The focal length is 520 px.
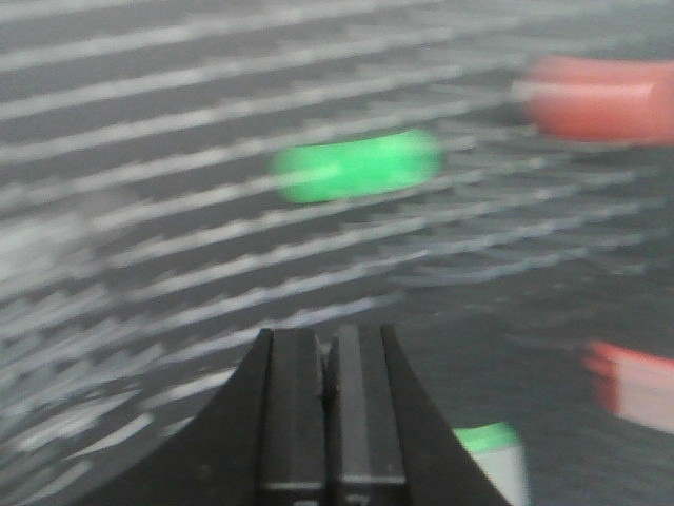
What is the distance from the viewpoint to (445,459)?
71 mm

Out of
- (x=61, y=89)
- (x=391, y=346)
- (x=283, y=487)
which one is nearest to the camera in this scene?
(x=283, y=487)

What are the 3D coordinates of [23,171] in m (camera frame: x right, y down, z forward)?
(-0.122, -0.024, 0.214)

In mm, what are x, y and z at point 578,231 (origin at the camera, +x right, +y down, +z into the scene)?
(125, 1, 258)

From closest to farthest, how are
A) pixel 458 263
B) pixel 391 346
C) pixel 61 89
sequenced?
pixel 391 346
pixel 61 89
pixel 458 263

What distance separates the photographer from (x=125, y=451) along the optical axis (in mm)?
236

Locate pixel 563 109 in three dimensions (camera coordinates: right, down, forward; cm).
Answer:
(11.0, -5.6, 24.2)

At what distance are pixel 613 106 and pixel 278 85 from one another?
14.7 cm

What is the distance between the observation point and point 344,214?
0.776 ft

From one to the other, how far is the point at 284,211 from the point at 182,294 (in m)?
0.057

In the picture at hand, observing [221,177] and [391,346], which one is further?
[221,177]

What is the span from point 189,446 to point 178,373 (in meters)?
0.172

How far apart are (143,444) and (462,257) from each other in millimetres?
170

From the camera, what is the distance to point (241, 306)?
23.2 centimetres

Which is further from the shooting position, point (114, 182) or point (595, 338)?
point (595, 338)

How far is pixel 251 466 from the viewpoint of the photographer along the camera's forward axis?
0.068 metres

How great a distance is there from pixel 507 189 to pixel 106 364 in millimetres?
198

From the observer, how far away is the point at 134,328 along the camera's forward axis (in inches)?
8.92

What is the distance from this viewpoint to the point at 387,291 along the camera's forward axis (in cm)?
24.5

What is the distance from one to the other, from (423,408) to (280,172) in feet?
0.523

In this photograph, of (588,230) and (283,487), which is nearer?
(283,487)

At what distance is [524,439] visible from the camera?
0.272 meters

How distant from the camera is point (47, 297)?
0.220m
